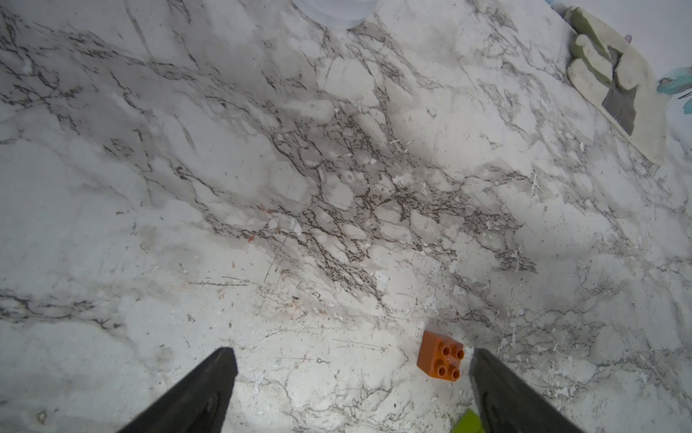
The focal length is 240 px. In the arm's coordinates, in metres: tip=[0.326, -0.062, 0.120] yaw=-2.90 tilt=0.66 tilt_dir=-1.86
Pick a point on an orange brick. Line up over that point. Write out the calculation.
Orange brick: pixel (440, 355)
Where the gripper would land: (300, 300)
Gap right in the picture ≈ 0.119 m
Gap up in the picture ≈ -0.050 m
Picture right, in the arm's axes = (cos(yaw), sin(yaw)) = (cos(-2.90), sin(-2.90)) = (-0.971, -0.239)
Picture up, in the arm's axes = (-sin(yaw), cos(yaw)) = (0.239, -0.971)
Move = gap right × picture right + gap up × picture up = 0.119 × (-0.971, -0.239) + (-0.050) × (0.239, -0.971) = (-0.127, 0.020) m
New position = tip + move = (0.326, -0.062) + (-0.127, 0.020) = (0.199, -0.042) m
Distance to move = √((-0.127)² + 0.020²) = 0.129 m
Lined up already (within 0.02 m)? 0.129 ≥ 0.02, so no
